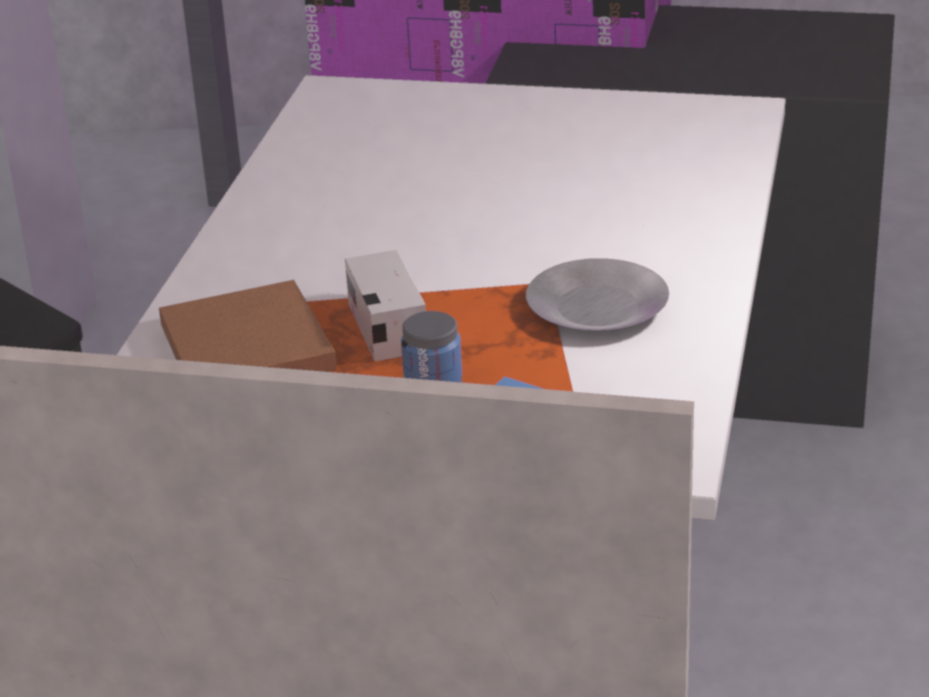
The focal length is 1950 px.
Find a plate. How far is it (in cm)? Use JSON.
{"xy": [597, 294], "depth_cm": 238.7}
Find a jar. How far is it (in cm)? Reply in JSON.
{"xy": [431, 348], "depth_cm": 214.3}
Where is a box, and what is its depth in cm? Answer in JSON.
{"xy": [381, 300], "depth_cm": 227.4}
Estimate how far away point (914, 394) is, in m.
3.83
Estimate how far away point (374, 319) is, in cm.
225.5
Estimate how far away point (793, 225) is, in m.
3.54
